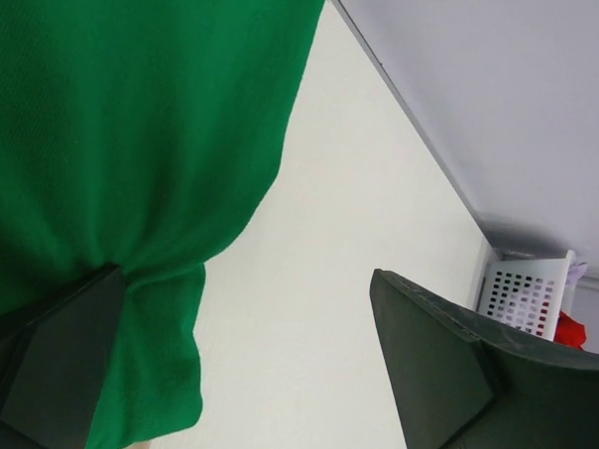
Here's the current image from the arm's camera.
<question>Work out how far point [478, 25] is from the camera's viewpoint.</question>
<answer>0.270 meters</answer>
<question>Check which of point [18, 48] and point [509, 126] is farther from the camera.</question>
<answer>Point [509, 126]</answer>
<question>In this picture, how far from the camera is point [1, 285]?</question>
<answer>0.106 meters</answer>
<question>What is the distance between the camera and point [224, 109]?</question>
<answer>0.155 meters</answer>
